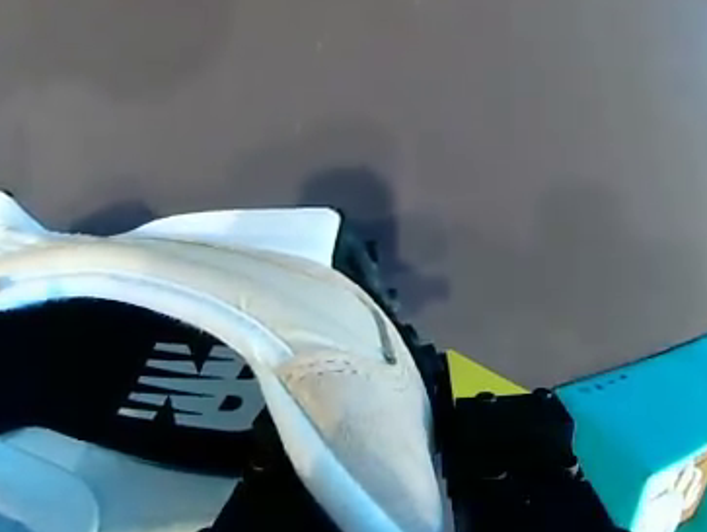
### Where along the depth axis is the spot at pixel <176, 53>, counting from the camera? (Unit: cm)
The distance from the camera to the spot at pixel <176, 53> is 25.3cm.

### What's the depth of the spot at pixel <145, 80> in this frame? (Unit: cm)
The z-distance from the camera to the spot at pixel <145, 80> is 25.7cm.

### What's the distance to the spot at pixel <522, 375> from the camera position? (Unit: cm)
In this image, the depth of the spot at pixel <522, 375> is roughly 31.3cm.

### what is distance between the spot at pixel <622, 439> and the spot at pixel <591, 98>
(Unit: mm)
From the spot at pixel <622, 439> to the spot at pixel <591, 98> it is 261mm.

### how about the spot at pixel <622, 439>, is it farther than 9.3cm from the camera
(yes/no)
Yes

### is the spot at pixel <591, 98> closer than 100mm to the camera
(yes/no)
No

